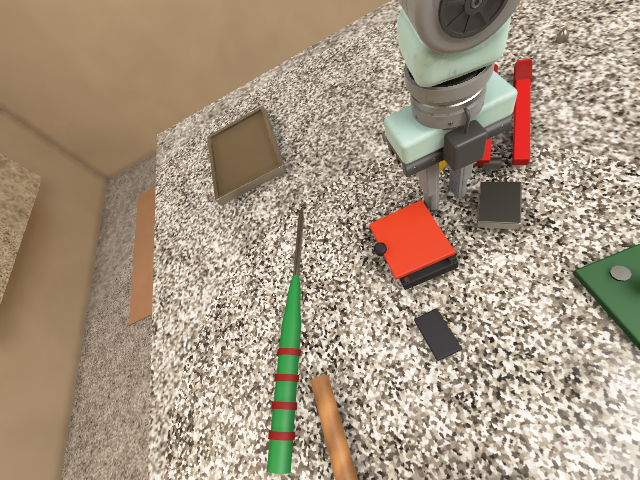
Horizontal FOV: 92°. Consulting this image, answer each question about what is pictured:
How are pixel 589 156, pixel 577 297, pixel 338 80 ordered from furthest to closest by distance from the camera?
pixel 338 80
pixel 589 156
pixel 577 297

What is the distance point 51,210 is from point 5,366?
0.86m

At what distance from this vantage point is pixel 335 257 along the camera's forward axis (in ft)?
1.45

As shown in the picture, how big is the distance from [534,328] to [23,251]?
2.03m

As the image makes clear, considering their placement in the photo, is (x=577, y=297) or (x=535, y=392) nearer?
(x=535, y=392)

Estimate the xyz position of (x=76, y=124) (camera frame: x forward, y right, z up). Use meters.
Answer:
(1.894, -1.489, 0.706)

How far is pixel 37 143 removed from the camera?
6.033 ft

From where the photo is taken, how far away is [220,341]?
44.5 centimetres

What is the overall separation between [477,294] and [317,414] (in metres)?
0.23

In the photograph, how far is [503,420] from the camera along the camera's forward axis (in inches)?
11.60

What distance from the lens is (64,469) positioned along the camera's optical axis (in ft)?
4.15

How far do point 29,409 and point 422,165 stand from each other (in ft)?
5.78

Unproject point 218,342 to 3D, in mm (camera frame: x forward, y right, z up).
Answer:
(445, -146, -147)

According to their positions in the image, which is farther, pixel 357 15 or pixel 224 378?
pixel 357 15

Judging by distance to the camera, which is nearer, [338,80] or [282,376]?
[282,376]

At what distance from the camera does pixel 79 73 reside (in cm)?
169.5

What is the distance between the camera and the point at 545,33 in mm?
499

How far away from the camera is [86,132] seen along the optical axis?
194.8 centimetres

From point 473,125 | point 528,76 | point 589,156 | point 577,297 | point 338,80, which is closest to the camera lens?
point 473,125

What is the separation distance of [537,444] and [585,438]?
0.126 feet

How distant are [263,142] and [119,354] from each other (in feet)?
4.54

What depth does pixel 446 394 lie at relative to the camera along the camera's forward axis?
1.050ft

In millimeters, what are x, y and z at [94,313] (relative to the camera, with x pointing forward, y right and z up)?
(1639, -1193, -389)
